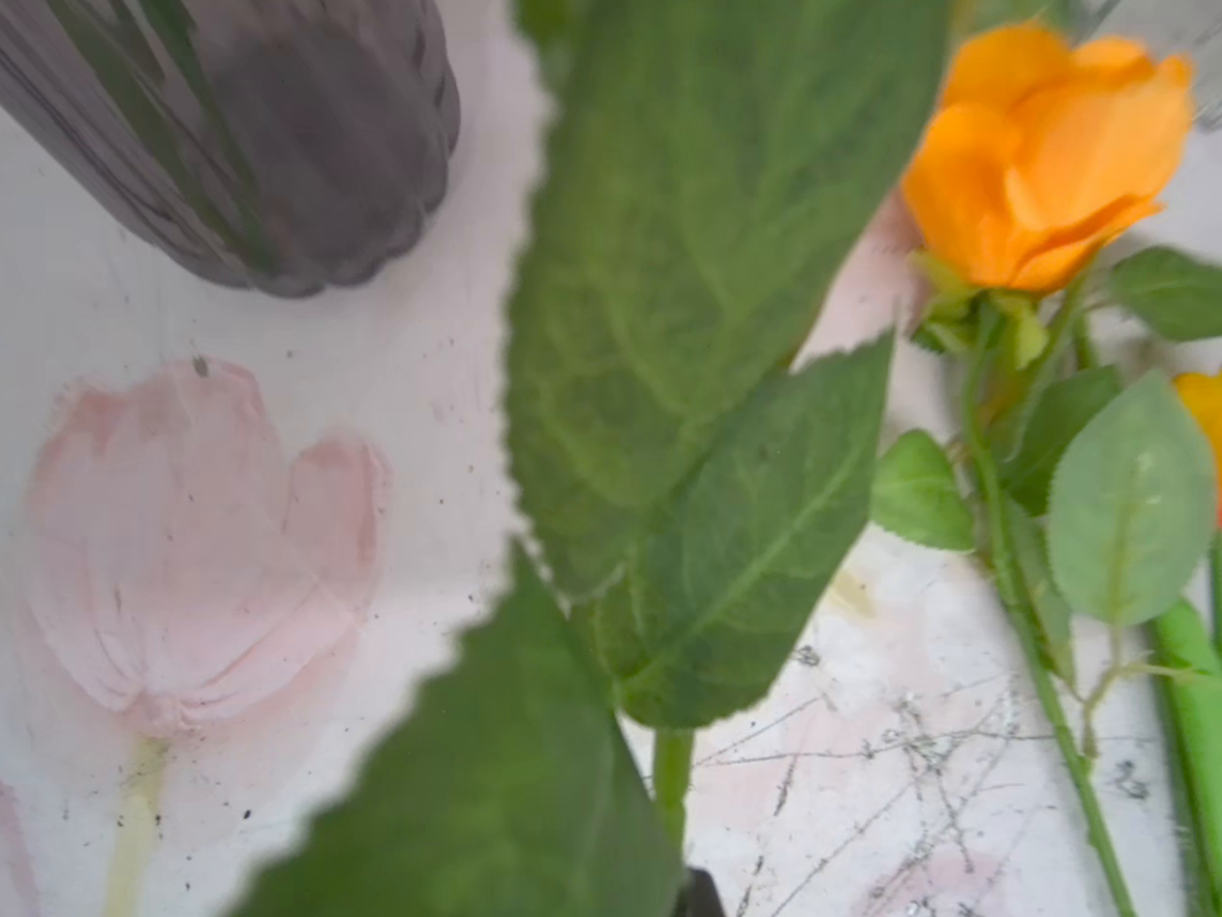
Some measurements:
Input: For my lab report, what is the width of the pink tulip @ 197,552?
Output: About 10.5 centimeters, judging by the image.
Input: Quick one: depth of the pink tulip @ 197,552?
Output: It's about 20.1 centimeters away.
